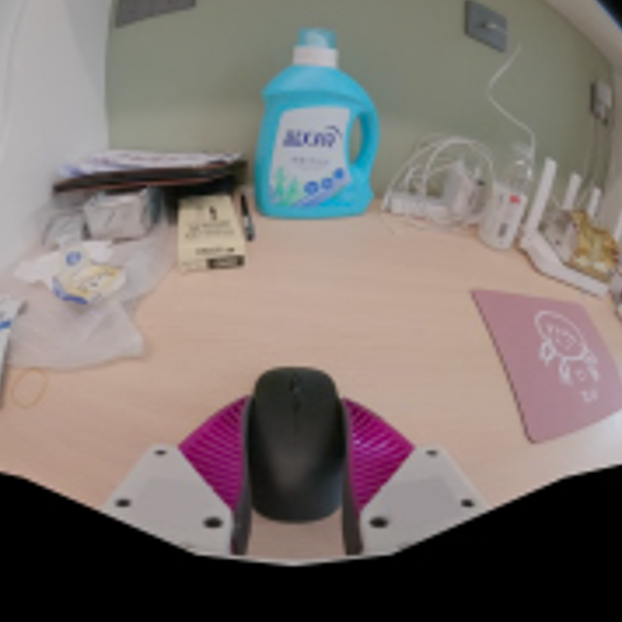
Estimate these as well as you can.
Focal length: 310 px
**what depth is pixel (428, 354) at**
Pixel (428, 354) appears at a camera distance of 0.259 m.

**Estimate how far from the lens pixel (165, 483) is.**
The distance between the lens and pixel (165, 483) is 0.077 m.

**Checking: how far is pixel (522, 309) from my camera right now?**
Pixel (522, 309) lies at roughly 0.322 m from the camera.

